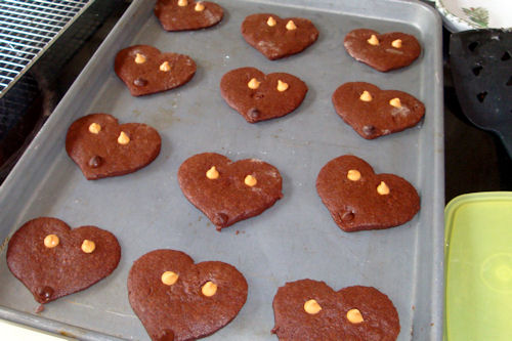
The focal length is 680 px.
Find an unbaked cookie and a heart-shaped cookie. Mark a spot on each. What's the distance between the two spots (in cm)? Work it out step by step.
Unbaked cookie: at (183, 295), depth: about 44.7 cm
Heart-shaped cookie: at (60, 257), depth: about 45.7 cm
Gap across the image: about 8.6 cm
Depth gap = 45.7 - 44.7 = 1.0 cm
Distance = sqrt(gap across the image^2 + depth gap^2) = sqrt(8.6^2 + 1.0^2) = 8.7 cm
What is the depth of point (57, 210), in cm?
48.3
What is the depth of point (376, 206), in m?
0.49
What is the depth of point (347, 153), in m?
0.53
